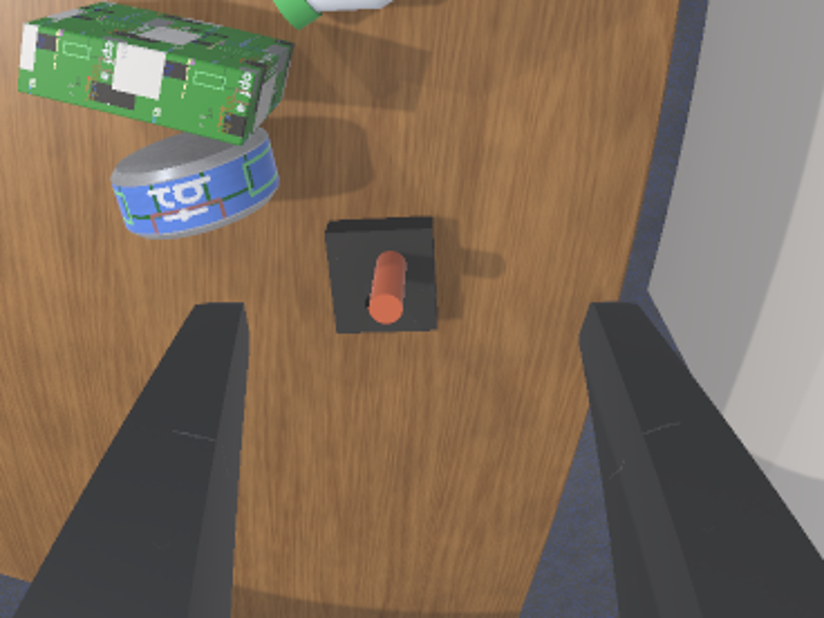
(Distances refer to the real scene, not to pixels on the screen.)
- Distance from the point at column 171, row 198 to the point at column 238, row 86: 6.6 cm
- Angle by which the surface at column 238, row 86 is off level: 1 deg
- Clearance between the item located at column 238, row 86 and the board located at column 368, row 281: 7.6 cm
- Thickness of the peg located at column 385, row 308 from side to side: 1.7 cm
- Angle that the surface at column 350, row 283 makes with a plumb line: 90 deg
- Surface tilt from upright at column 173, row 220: 88 deg
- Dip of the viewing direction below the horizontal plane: 60 deg
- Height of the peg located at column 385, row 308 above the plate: 5.0 cm
